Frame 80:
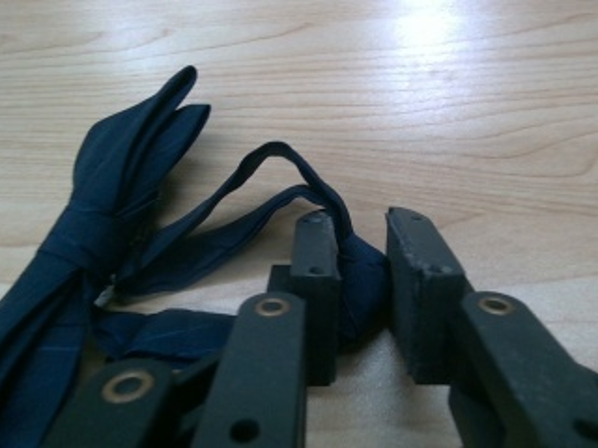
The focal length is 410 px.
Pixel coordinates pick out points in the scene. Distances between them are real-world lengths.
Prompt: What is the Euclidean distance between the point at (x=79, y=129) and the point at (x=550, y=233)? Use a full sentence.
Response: The Euclidean distance from the point at (x=79, y=129) to the point at (x=550, y=233) measures 16.9 cm.

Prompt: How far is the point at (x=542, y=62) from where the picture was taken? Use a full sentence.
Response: From the viewpoint of this photo, the point at (x=542, y=62) is 14.3 cm away.

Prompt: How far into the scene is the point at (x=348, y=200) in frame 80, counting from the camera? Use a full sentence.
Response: The point at (x=348, y=200) in frame 80 appears at a camera distance of 12.7 cm.

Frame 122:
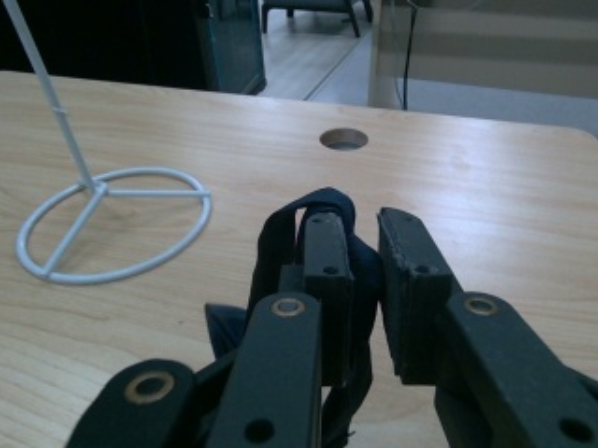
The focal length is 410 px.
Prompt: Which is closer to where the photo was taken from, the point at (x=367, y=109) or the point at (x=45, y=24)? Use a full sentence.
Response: Between the point at (x=367, y=109) and the point at (x=45, y=24), the one more in the foreground is the point at (x=367, y=109).

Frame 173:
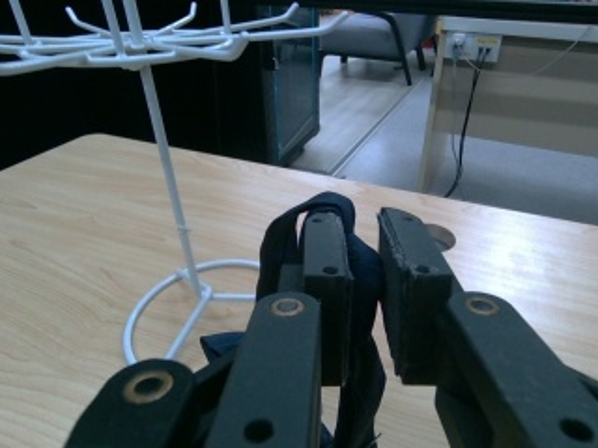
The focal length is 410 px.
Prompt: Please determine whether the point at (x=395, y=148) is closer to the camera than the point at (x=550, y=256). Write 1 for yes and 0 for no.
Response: 0

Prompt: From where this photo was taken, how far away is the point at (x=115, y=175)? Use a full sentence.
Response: From where the picture was taken, the point at (x=115, y=175) is about 53.5 cm away.

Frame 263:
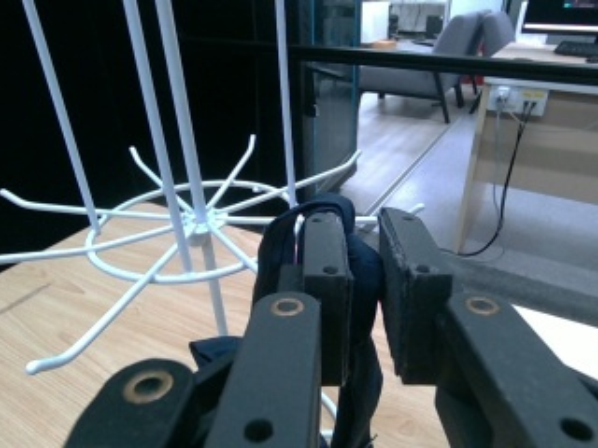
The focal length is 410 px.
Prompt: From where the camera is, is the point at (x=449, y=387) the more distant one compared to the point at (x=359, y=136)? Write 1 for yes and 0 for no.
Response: 0

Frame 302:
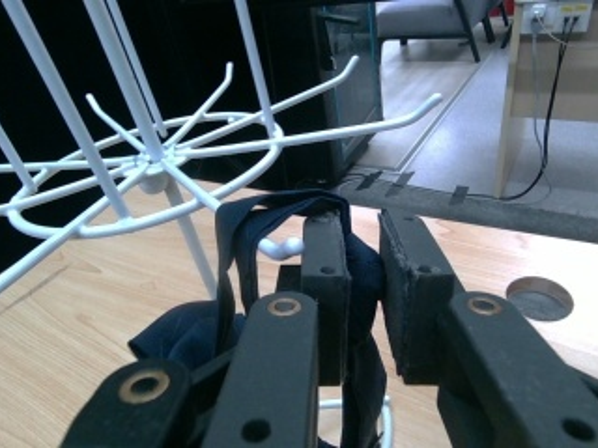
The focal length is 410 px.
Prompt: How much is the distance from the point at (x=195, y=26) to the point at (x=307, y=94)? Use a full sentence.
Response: The real-world distance between the point at (x=195, y=26) and the point at (x=307, y=94) is approximately 127.1 cm.

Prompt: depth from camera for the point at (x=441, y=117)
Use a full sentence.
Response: Along the camera's viewing axis, the point at (x=441, y=117) is 210.8 cm out.

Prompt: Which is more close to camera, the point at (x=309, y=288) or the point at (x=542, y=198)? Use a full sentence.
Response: Between the point at (x=309, y=288) and the point at (x=542, y=198), the one more in the foreground is the point at (x=309, y=288).

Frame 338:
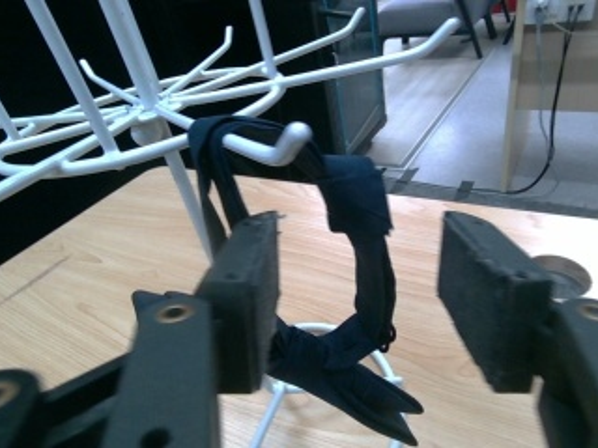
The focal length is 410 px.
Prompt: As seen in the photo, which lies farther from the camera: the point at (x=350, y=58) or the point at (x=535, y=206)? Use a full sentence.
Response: Between the point at (x=350, y=58) and the point at (x=535, y=206), the greater distance from the camera belongs to the point at (x=350, y=58).

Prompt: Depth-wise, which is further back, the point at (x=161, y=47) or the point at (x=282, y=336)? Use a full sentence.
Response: Given the point at (x=161, y=47) and the point at (x=282, y=336), the farther one from the lens is the point at (x=161, y=47).

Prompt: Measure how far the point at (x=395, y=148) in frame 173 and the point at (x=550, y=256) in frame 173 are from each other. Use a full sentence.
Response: The distance from the point at (x=395, y=148) in frame 173 to the point at (x=550, y=256) in frame 173 is 175.6 cm.

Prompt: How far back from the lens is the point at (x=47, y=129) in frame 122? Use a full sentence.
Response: The point at (x=47, y=129) in frame 122 sits 45.4 cm from the camera.

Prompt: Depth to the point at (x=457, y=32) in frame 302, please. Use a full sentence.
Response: The z-distance from the camera to the point at (x=457, y=32) in frame 302 is 261.4 cm.

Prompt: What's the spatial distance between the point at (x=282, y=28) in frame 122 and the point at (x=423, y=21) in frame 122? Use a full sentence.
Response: The distance of the point at (x=282, y=28) in frame 122 from the point at (x=423, y=21) in frame 122 is about 216.5 cm.

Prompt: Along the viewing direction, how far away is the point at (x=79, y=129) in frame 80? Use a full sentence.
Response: The point at (x=79, y=129) in frame 80 sits 16.3 cm from the camera.

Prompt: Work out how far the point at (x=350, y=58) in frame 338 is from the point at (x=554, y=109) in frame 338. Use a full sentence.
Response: The point at (x=350, y=58) in frame 338 and the point at (x=554, y=109) in frame 338 are 75.6 cm apart.

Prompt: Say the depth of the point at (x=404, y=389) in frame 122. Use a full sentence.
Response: The point at (x=404, y=389) in frame 122 sits 20.0 cm from the camera.

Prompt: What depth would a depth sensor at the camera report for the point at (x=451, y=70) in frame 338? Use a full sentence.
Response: Relative to the camera, the point at (x=451, y=70) in frame 338 sits at a depth of 259.5 cm.

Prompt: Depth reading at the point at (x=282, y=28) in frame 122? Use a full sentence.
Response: Seen from the camera, the point at (x=282, y=28) in frame 122 lies at a depth of 319.0 cm.

